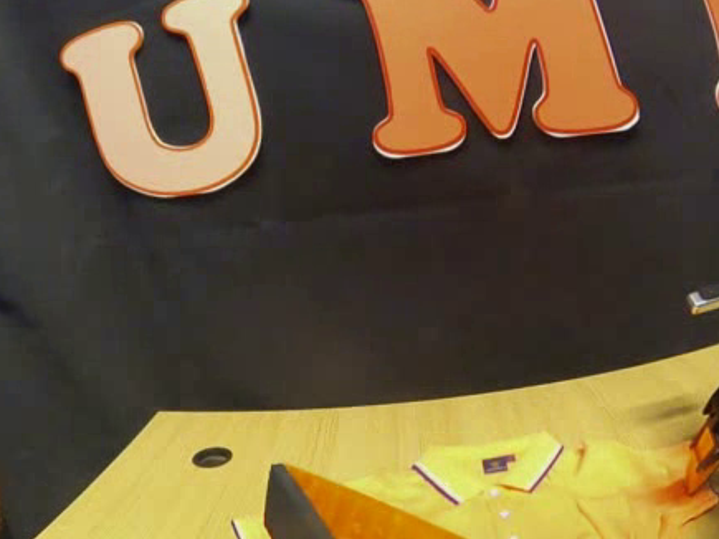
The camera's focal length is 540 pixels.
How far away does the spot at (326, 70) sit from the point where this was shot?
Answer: approximately 64.8cm
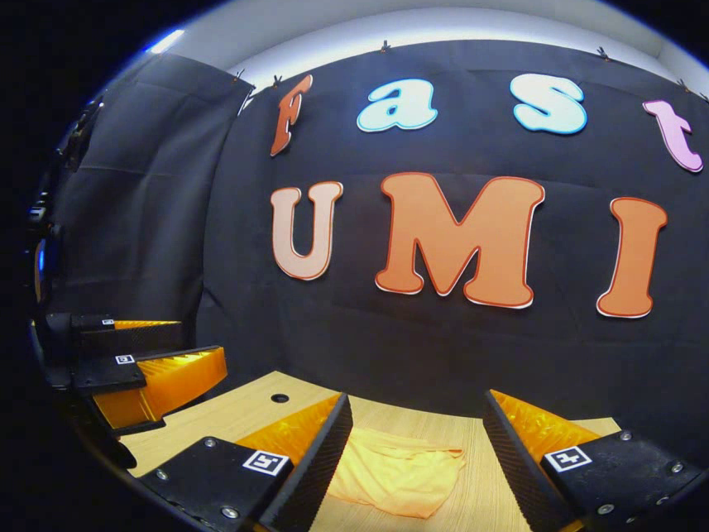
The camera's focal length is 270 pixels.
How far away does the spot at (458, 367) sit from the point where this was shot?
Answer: approximately 55.4cm
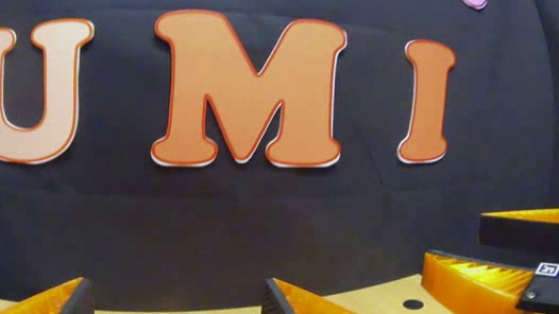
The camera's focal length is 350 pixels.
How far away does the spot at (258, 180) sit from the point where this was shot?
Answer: approximately 58.4cm
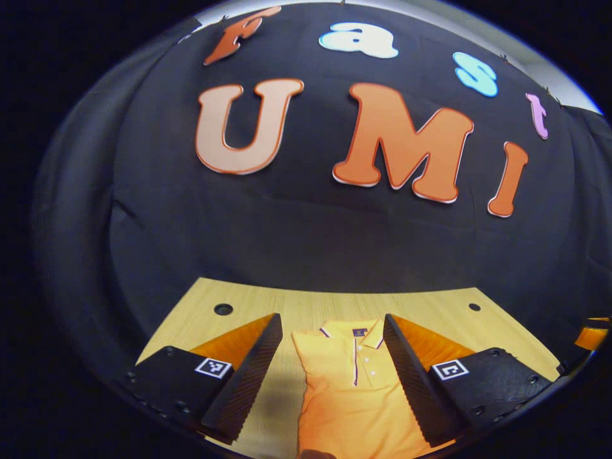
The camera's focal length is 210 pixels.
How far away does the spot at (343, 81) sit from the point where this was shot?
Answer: approximately 38.2cm
